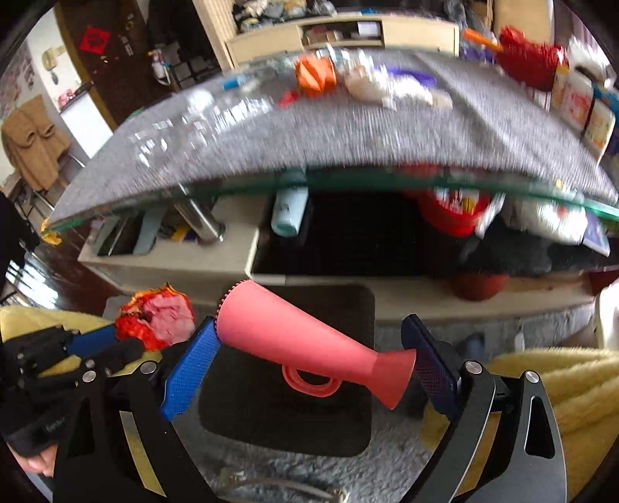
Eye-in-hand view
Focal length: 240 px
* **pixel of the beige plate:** Beige plate not visible.
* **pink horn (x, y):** <310, 341>
